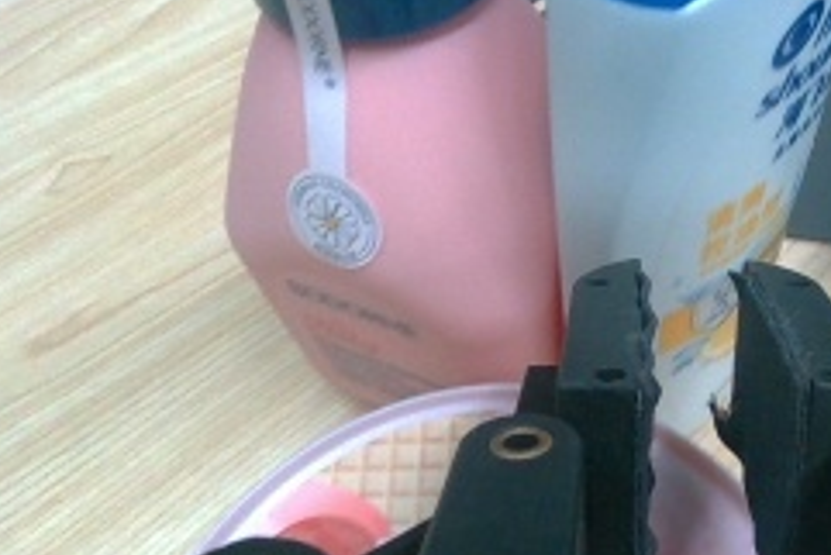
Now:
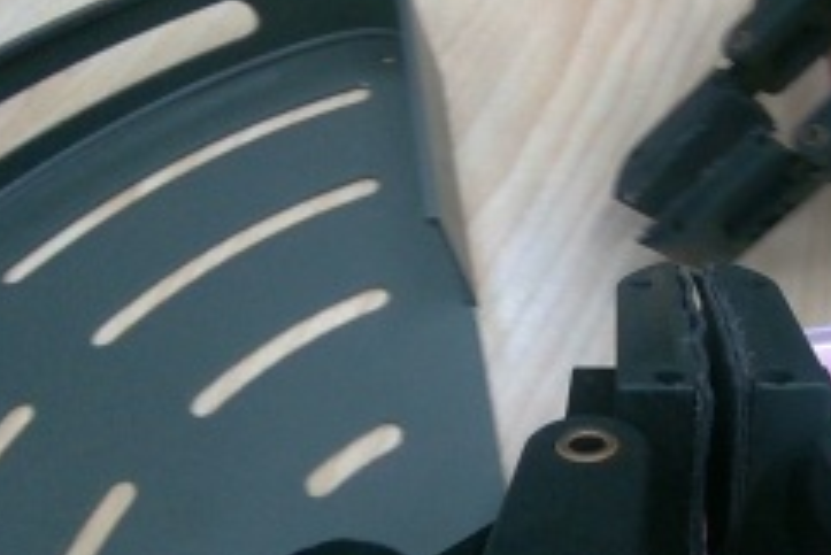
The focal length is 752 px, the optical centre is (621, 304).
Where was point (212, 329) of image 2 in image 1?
hidden
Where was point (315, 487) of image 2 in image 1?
out of view
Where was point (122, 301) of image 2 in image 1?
out of view
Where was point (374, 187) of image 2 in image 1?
out of view
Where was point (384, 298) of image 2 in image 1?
out of view
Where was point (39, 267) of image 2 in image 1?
out of view
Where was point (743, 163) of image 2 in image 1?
moved
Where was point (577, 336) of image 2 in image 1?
out of view
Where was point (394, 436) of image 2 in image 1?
out of view
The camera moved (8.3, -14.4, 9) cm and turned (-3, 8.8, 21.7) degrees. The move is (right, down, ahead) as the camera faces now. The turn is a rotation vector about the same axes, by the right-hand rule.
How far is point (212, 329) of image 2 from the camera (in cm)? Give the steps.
Same point in image 1: hidden, so can't triangulate
Estimated depth ≈ 20.2 cm
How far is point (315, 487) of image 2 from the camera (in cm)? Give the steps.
Same point in image 1: out of view, so can't triangulate
Estimated depth ≈ 17.8 cm
